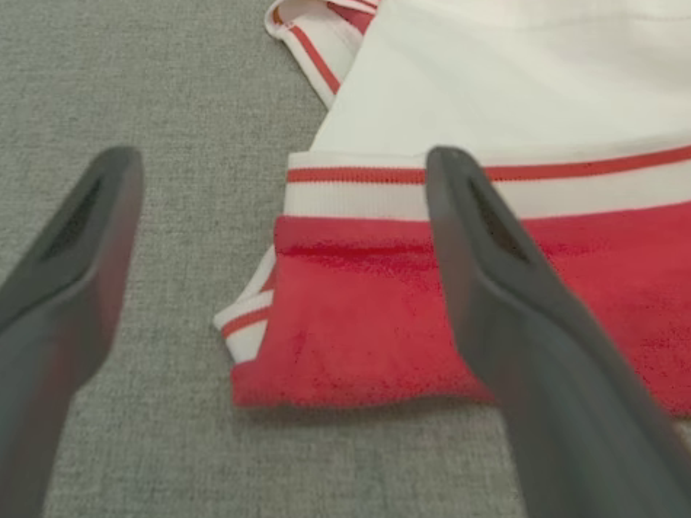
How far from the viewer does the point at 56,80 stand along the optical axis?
0.24 metres

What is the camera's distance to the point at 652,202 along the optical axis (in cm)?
18.8

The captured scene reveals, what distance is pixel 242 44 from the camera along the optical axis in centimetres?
25.3

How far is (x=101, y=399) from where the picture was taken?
0.558ft

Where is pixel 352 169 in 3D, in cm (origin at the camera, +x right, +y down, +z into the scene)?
(0.2, -2.3, 18.4)

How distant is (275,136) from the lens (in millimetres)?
223

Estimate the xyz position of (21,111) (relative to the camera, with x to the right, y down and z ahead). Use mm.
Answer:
(-111, -49, 228)

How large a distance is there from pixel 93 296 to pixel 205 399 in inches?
3.67

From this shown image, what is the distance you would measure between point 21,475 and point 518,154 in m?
0.15

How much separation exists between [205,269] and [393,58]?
3.50 inches

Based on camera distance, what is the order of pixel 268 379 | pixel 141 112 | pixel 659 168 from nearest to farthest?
pixel 268 379, pixel 659 168, pixel 141 112

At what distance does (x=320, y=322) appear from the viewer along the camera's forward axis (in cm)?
17.0

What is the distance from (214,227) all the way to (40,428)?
128 millimetres

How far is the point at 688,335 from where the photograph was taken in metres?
0.17

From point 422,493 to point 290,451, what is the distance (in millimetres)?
29

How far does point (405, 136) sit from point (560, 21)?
0.272 feet

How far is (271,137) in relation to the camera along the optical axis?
22.2 cm

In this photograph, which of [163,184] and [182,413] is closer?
[182,413]

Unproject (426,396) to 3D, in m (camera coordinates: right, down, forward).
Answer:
(0.018, 0.031, 0.175)

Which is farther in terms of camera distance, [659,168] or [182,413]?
[659,168]

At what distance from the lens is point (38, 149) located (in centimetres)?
21.7

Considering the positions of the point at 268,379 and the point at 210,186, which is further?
the point at 210,186

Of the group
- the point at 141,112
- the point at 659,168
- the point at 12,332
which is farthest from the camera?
the point at 141,112
